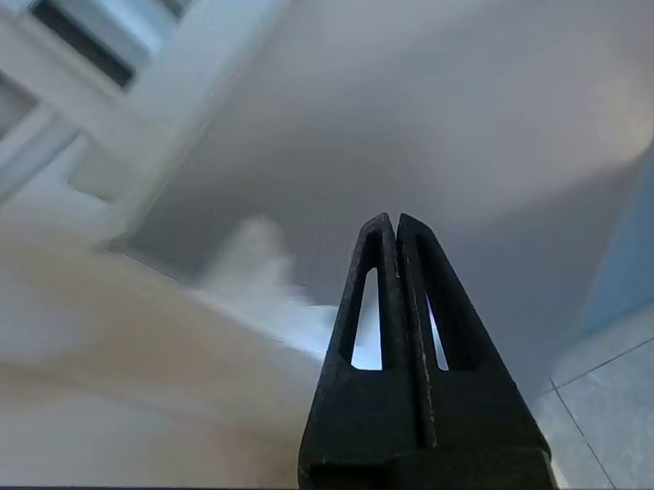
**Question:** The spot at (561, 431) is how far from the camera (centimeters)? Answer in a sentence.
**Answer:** From the viewpoint of this photo, the spot at (561, 431) is 109.5 centimeters away.

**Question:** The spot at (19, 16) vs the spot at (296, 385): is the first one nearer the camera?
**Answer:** Yes.

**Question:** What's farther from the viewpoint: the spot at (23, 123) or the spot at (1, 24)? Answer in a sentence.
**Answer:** In this photo, of the spot at (23, 123) and the spot at (1, 24), the more distant one is the spot at (23, 123).

